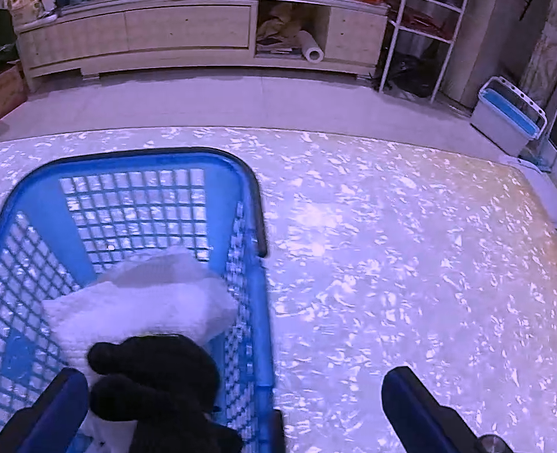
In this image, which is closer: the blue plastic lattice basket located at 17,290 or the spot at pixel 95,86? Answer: The blue plastic lattice basket located at 17,290.
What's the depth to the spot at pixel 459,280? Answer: 33.4 centimetres.
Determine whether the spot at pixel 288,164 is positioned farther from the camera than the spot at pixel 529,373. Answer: Yes.
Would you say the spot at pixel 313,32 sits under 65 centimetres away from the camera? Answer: No.
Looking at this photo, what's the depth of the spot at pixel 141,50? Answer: 132.7 centimetres.
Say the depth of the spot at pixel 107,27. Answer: 119.7 centimetres.
